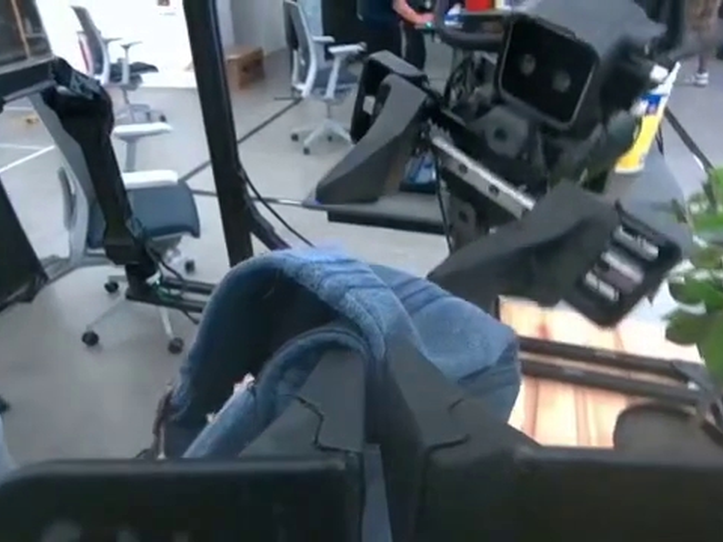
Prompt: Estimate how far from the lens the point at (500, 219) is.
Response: 26.3 centimetres

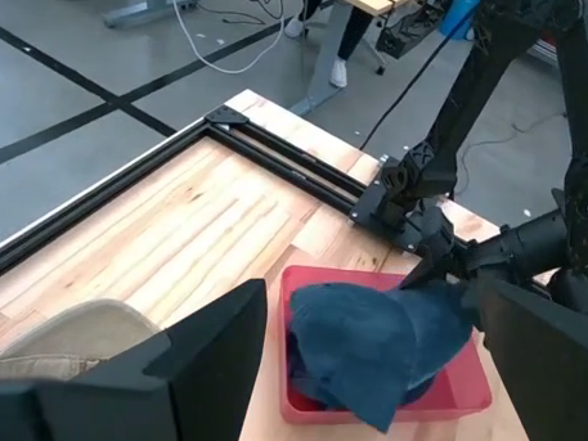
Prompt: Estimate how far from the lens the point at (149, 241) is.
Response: 60.5 centimetres

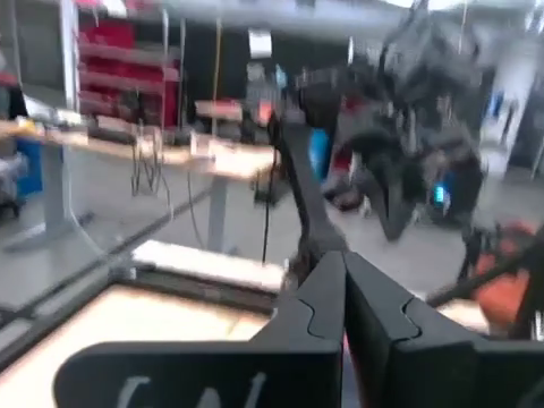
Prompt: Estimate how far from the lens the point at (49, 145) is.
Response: 263.9 centimetres

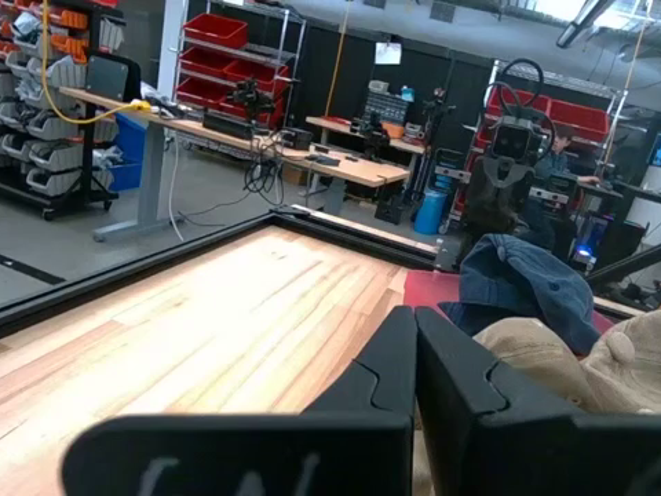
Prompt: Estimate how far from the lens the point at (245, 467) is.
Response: 3.5 centimetres

